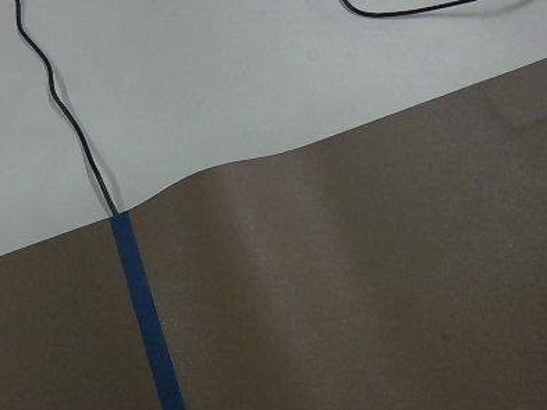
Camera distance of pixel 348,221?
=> 12.4 inches
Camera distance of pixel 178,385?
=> 11.1 inches
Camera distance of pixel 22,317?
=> 11.9 inches
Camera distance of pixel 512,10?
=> 20.0 inches
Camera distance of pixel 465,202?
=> 12.4 inches
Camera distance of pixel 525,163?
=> 12.7 inches
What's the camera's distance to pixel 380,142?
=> 13.1 inches
